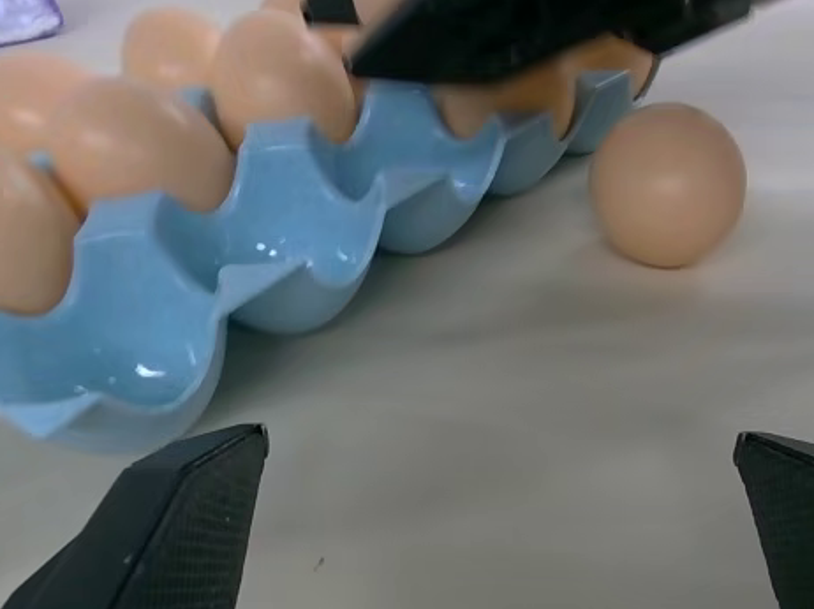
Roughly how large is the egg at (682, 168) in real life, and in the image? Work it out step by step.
Physical size ≈ 4.2 cm
Edges: (609, 242), (722, 129)
Apparent size = sqrt((722 - 609)^2 + (242 - 129)^2) = 160 px
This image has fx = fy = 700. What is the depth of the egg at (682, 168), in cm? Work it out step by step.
Depth = focal length * physical size / apparent size = 700 * 4.2 / 160 = 18.4 cm
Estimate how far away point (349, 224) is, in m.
0.185
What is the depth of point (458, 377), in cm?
17.3
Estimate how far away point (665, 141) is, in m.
0.184
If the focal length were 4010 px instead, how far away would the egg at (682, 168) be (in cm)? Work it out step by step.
Depth = focal length * physical size / apparent size = 4010 * 4.2 / 160 = 105.3 cm
